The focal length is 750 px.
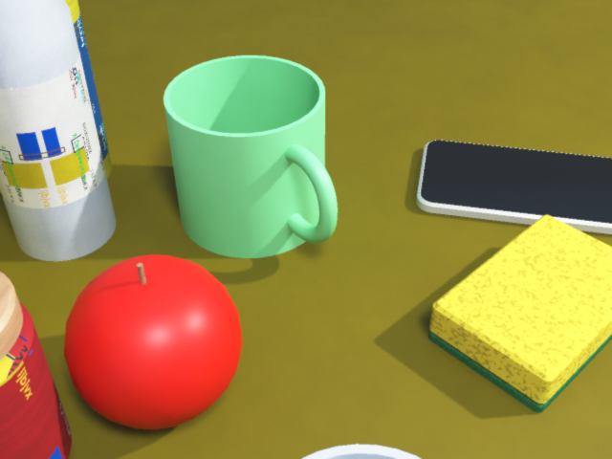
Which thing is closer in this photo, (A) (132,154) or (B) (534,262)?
(B) (534,262)

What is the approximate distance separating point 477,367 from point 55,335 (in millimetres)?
221

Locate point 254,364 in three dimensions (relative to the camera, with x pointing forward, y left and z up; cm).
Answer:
(38.4, 2.6, -6.9)

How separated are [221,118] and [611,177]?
25.7cm

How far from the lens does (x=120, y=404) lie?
315 millimetres

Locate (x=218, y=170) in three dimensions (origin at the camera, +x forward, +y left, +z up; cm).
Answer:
(40.8, 4.7, 3.2)

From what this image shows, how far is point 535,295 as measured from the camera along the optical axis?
1.256 feet

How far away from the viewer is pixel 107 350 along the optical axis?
1.018ft

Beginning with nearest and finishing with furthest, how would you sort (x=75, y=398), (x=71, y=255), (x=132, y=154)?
(x=75, y=398) < (x=71, y=255) < (x=132, y=154)

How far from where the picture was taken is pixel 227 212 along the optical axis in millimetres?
425

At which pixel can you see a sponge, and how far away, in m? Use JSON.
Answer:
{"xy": [531, 312], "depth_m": 0.374}

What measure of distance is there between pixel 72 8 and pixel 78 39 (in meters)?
0.02

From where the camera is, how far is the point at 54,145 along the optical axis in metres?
0.40

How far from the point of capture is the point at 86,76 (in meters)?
0.46

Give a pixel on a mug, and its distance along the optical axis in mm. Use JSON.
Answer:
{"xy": [251, 171], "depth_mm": 406}

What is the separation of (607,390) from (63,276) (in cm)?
30.0

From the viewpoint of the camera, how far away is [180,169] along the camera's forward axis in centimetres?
42.8

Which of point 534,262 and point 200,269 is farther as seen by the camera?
point 534,262

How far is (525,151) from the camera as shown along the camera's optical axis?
516 millimetres
